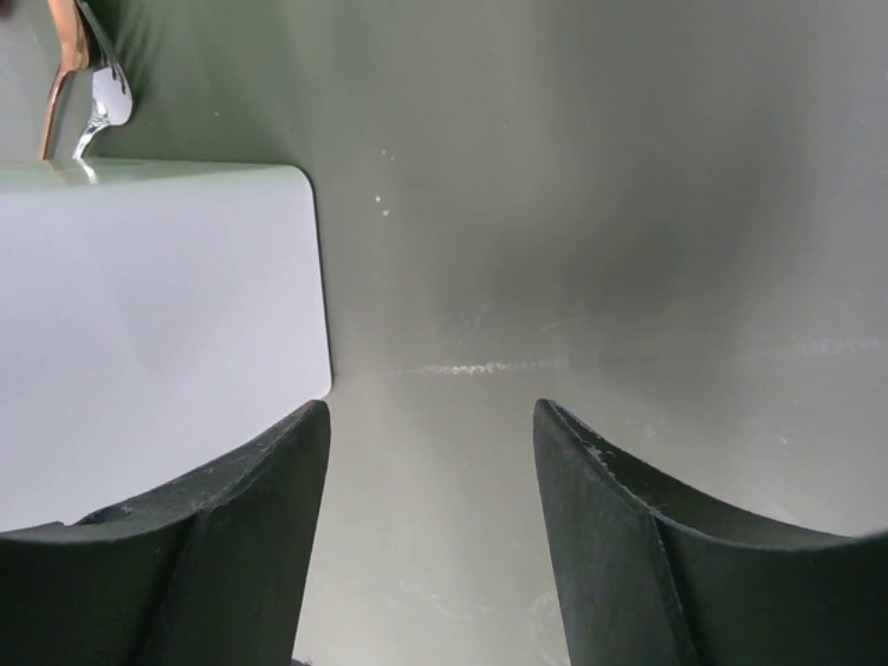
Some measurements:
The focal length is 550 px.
(1) In which direction and by how much should the end effector translate sideways to align with the silver fork located at (113, 96)? Reply in plain English.
Solution: The sideways correction needed to align the end effector with the silver fork located at (113, 96) is 13.4 cm to the left.
(2) If the gripper moves 8 cm in the direction it points, is it still short of the silver fork located at (113, 96), or not? Reply YES or NO.
Solution: YES
